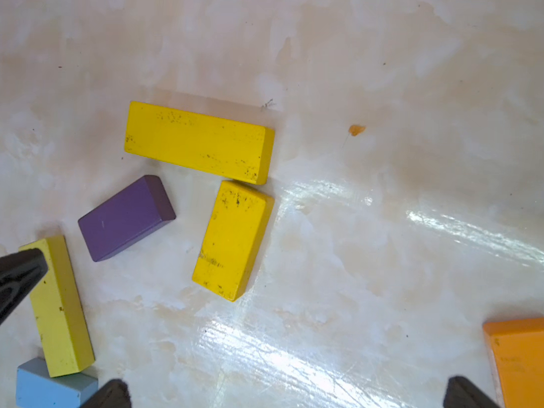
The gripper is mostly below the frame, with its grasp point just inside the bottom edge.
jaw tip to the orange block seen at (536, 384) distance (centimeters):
13.0
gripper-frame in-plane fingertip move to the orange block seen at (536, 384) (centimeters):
11.5 right / 4.5 down
